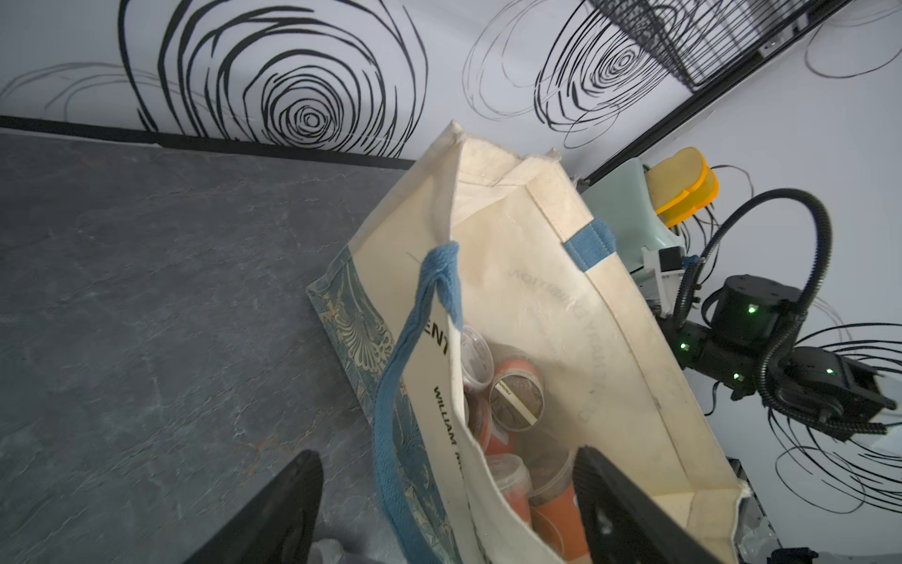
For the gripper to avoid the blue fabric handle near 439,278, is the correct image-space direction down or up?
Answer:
Down
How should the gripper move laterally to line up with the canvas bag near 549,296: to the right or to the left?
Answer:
Right
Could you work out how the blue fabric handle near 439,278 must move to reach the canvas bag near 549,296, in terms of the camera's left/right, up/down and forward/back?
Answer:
11.1 cm right; 1.4 cm down; 19.5 cm forward
